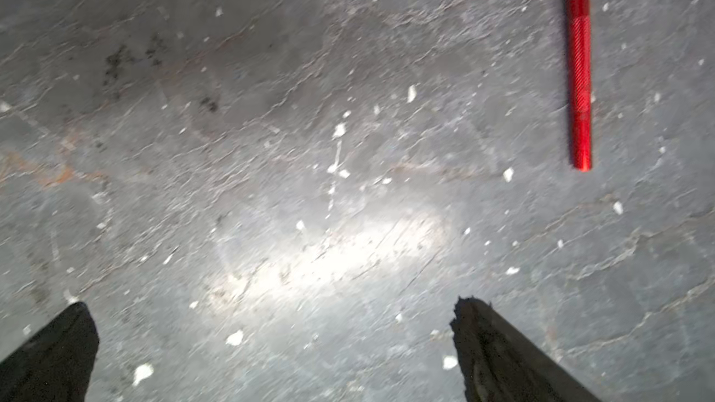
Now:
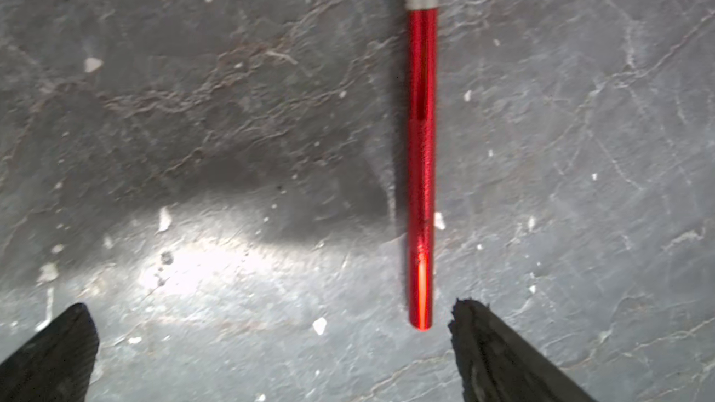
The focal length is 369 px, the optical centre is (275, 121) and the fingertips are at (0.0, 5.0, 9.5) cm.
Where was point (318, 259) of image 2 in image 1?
[507, 123]
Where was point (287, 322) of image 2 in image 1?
[486, 170]
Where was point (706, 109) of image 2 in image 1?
out of view
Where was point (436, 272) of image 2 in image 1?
[592, 129]
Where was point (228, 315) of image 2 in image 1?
[447, 164]
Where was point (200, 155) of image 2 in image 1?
[435, 51]
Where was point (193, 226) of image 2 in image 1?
[428, 99]
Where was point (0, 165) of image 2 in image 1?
[321, 59]
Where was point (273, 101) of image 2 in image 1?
[480, 15]
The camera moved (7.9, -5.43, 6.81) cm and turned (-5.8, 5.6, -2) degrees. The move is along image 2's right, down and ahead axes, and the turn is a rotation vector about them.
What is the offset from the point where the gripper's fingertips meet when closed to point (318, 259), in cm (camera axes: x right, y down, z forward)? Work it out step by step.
Match in image 1: (507, 123)
Lens distortion: small
With the camera's turn undone = (507, 123) rotated by (5.8, -5.6, 2) degrees = (461, 94)
Shift in y = 94 - 259 = -165 px
Pixels from centre = 94 - 121 = -27 px
Depth = (focal length * move down - pixels from centre * move ahead) / shift = (369 * (-5.43) - (-27) * 6.81) / (-165) = (-2003.67 - (-183.87)) / (-165) = -1819.8 / (-165) = 11.0 cm
Right of the camera ≈ 1.3 cm
Down from the camera ≈ 3.8 cm
Offset = (right, down, depth) - fingertips = (1.3, 3.8, 11.0) - (0.0, 5.0, 9.5) = (1.3, -1.2, 1.5) cm
Between the fingers? no
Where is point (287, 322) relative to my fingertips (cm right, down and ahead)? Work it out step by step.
Match in image 1: (486, 170)
Lens distortion: small
With the camera's turn undone = (486, 170) rotated by (5.8, -5.6, 2) degrees = (438, 137)
Shift in y = 137 - 322 = -185 px
Pixels from centre = 137 - 121 = 16 px
Depth = (focal length * move down - pixels from centre * move ahead) / shift = (369 * (-5.43) - 16 * 6.81) / (-185) = (-2003.67 - 108.96) / (-185) = -2112.63 / (-185) = 11.4 cm
Right of the camera ≈ 0.4 cm
Down from the camera ≈ 5.8 cm
Offset = (right, down, depth) - fingertips = (0.4, 5.8, 11.4) - (0.0, 5.0, 9.5) = (0.4, 0.8, 1.9) cm
Between the fingers? maybe
